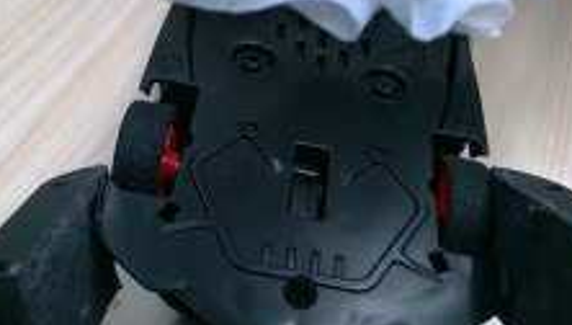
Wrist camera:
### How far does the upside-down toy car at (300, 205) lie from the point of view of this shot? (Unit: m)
About 0.09 metres.

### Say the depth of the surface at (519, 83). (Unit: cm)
About 17 centimetres.

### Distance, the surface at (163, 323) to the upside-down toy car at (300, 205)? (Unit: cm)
About 5 centimetres.

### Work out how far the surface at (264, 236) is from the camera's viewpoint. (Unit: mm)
About 80 millimetres.

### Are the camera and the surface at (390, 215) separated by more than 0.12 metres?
No.

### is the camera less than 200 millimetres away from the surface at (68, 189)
Yes.

